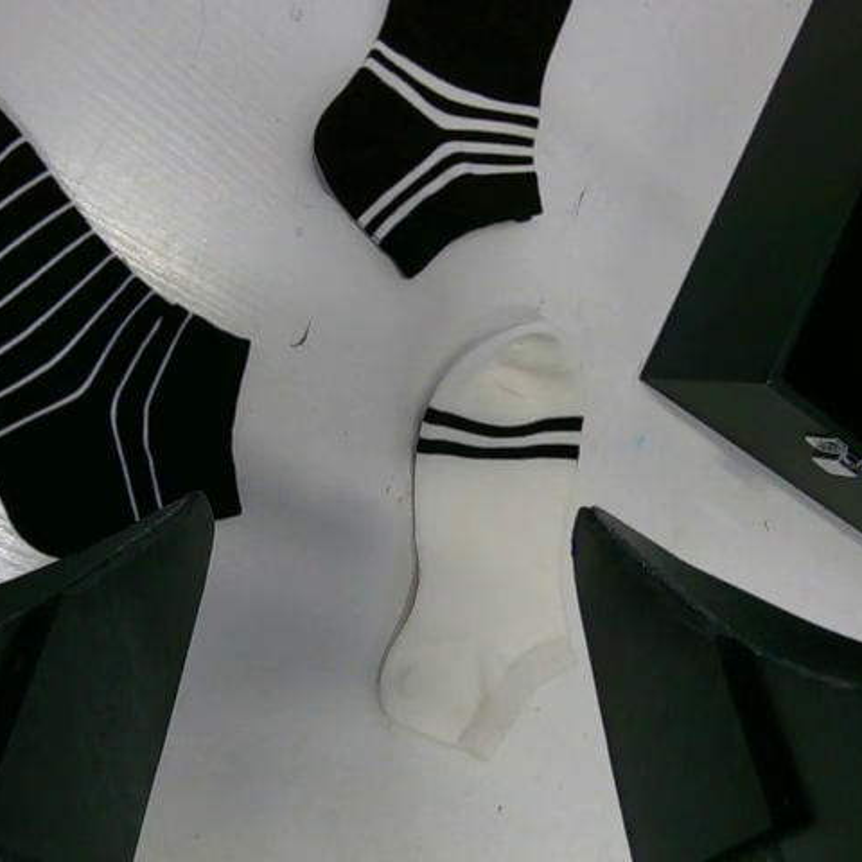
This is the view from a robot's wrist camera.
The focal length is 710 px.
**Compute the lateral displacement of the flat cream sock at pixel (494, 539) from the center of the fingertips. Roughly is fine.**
39 millimeters right

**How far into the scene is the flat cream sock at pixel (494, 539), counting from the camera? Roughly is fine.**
316 millimeters

